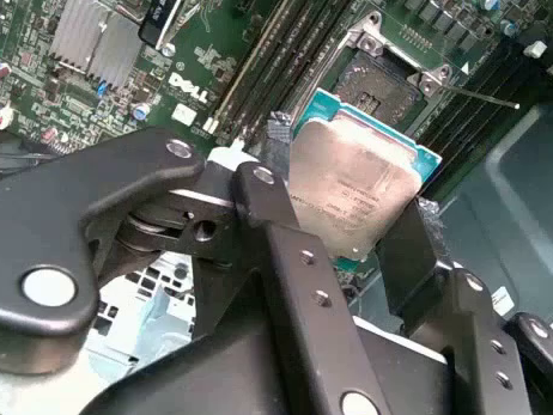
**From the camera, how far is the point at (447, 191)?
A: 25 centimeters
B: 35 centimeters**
B: 35 centimeters

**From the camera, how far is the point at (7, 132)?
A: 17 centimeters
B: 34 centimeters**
B: 34 centimeters

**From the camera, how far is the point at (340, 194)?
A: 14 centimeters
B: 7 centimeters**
A: 14 centimeters

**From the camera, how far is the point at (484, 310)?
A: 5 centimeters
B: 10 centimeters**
B: 10 centimeters

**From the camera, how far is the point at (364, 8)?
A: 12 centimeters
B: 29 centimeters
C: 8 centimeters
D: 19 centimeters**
B: 29 centimeters

